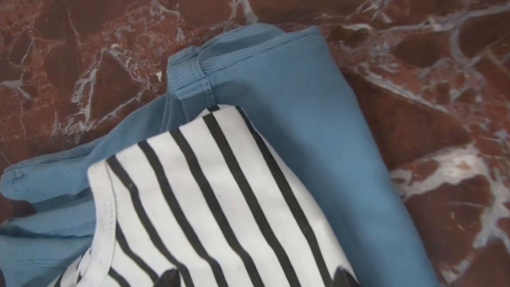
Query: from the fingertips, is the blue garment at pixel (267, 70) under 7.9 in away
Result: yes
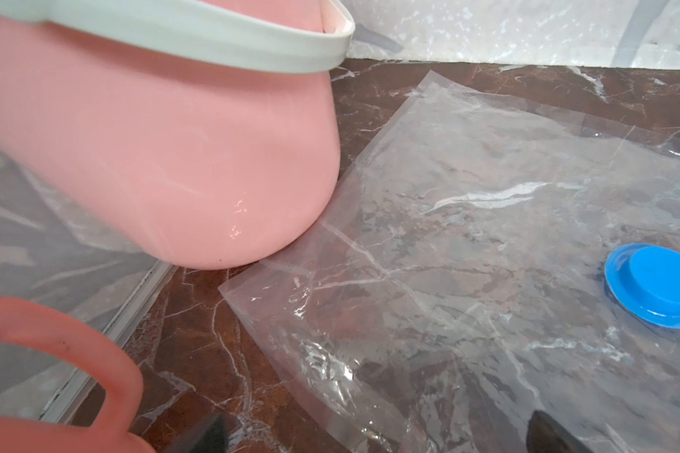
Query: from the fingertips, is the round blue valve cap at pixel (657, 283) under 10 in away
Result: yes
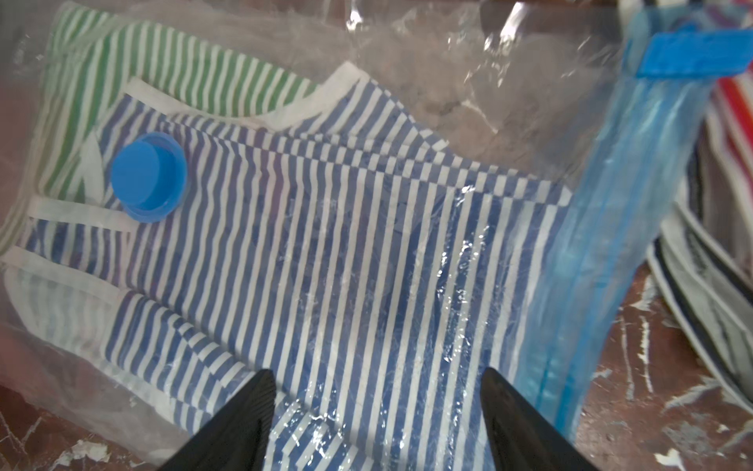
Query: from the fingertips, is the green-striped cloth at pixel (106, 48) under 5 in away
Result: no
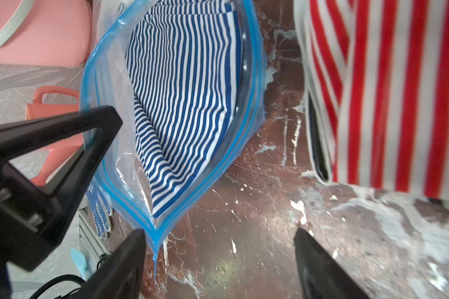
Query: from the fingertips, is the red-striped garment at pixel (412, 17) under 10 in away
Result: yes
